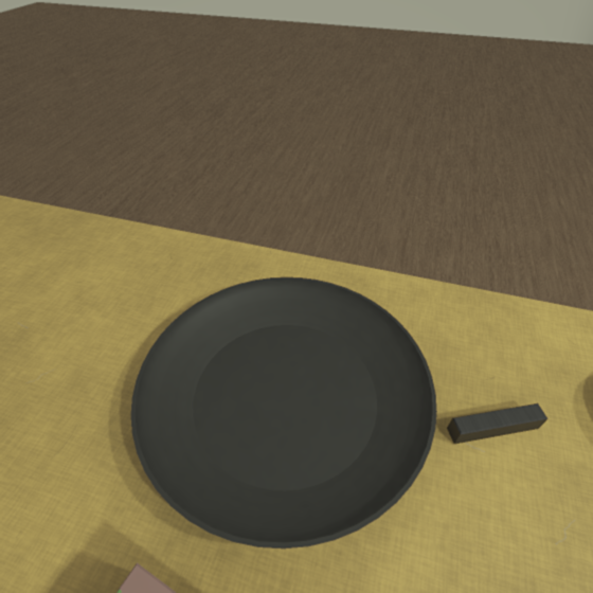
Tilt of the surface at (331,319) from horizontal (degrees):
24
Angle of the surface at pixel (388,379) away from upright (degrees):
66
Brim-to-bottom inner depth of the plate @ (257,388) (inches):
1
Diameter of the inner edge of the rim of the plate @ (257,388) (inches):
8
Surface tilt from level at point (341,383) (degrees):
0
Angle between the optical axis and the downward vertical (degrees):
44
